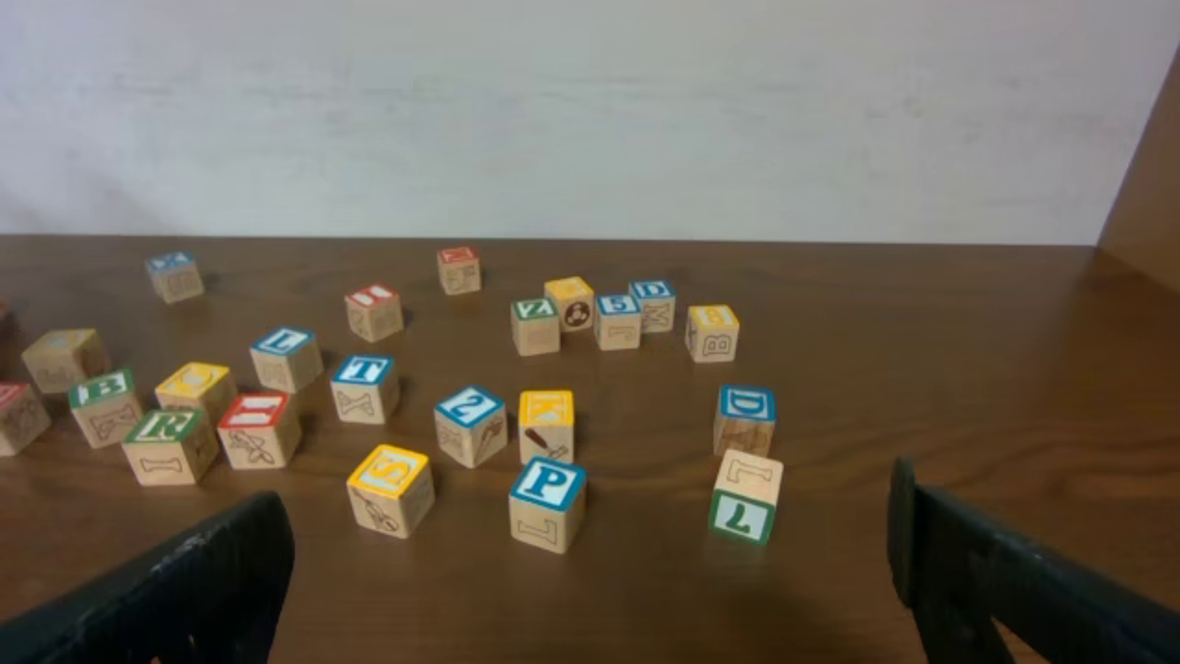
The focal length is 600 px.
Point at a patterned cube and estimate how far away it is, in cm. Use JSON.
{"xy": [469, 415], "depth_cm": 33.2}
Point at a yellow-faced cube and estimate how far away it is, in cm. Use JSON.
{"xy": [710, 331], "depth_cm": 42.6}
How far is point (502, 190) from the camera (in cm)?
60.2
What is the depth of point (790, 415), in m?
0.391
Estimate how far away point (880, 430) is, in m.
0.381
